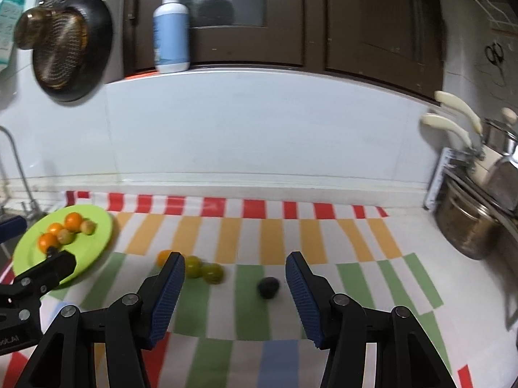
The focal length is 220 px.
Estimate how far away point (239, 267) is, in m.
0.30
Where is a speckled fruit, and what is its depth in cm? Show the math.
Location: (213, 273)
Endpoints: (201, 273), (224, 273)
Span in pixels = 224 - 201 = 23 px
Physical span ≈ 2.9 cm
Distance from the camera = focal length * physical span / span in pixels = 220 * 2.9 / 23 = 27.7 cm
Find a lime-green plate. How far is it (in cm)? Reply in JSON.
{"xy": [86, 248], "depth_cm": 30.5}
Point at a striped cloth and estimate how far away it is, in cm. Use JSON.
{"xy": [235, 353], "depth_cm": 19.1}
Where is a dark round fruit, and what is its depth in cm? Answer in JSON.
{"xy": [269, 286], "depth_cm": 24.7}
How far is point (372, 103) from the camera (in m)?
0.33
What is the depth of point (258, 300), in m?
0.25
